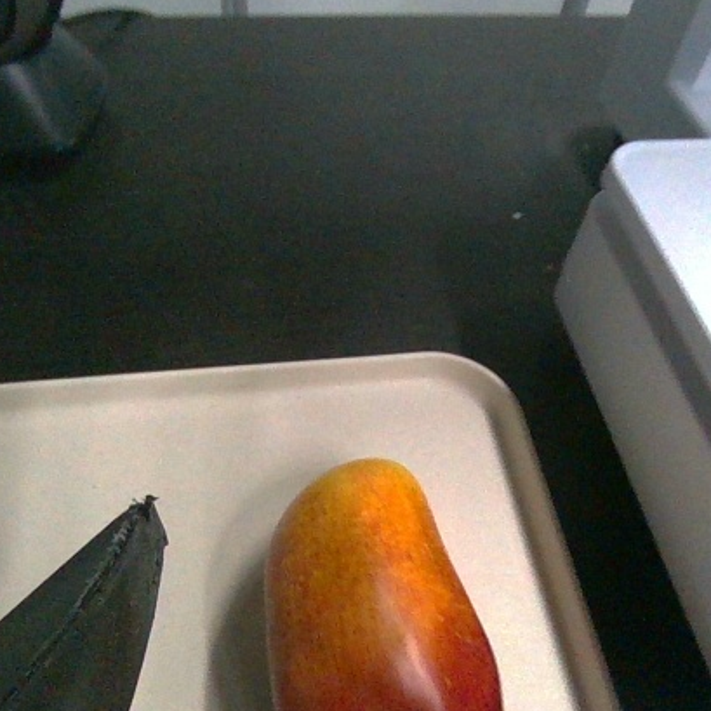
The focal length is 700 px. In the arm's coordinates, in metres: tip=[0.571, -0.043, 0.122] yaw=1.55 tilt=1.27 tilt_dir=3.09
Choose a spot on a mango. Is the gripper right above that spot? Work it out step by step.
Mango: pixel (381, 628)
Spot straight below the gripper: (394, 707)
Gap right in the image: about -0.002 m
Gap up in the image: about 0.018 m
Image right, in the arm's axes = (cos(yaw), sin(yaw)) = (cos(1.55), sin(1.55)) = (0.021, 1.000)
Image up, in the arm's axes = (-sin(yaw), cos(yaw)) = (-1.000, 0.021)
Move = gap right * image right + gap up * image up = -0.002 * (0.021, 1.000) + 0.018 * (-1.000, 0.021) = (-0.018, -0.002) m
New position = tip + move = (0.571, -0.043) + (-0.018, -0.002) = (0.553, -0.045) m
Length of the move = sqrt((-0.018)^2 + (-0.002)^2) = 0.018 m
Lined up (within 0.02 m)? 0.018 < 0.02, so yes
